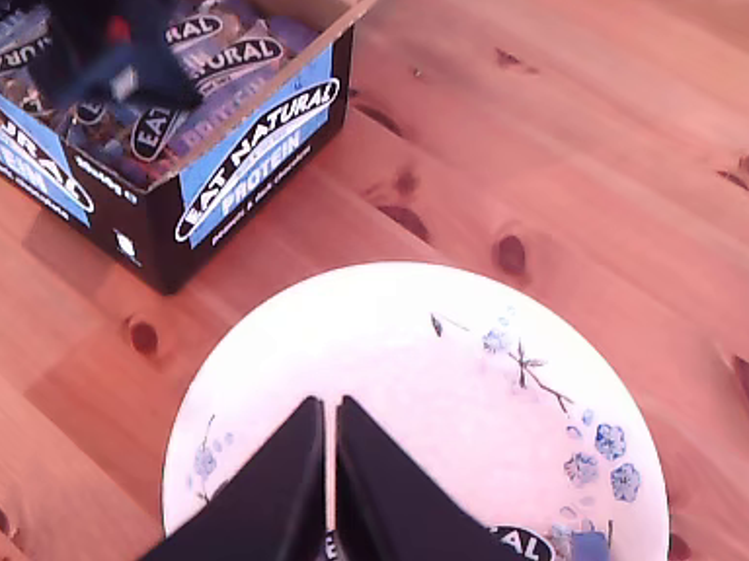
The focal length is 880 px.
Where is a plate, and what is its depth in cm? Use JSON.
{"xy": [324, 351], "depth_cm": 39.5}
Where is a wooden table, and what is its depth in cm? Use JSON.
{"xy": [615, 137], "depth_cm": 48.8}
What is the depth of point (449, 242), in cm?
44.7
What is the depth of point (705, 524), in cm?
37.2
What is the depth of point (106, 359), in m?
0.41
